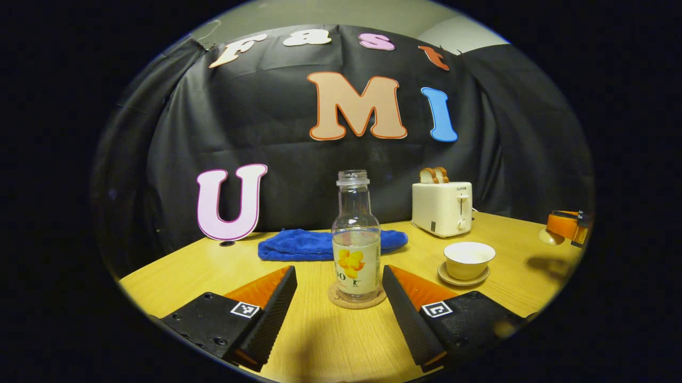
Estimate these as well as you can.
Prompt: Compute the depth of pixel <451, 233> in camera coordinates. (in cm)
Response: 41.5 centimetres

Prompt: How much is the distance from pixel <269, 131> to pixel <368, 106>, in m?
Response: 0.400 metres

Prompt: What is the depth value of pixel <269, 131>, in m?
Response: 0.570 metres

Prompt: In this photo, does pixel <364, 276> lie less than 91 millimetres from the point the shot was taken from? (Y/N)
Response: N

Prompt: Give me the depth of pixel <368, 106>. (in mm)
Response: 586 millimetres

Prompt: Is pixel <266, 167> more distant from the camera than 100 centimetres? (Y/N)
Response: N

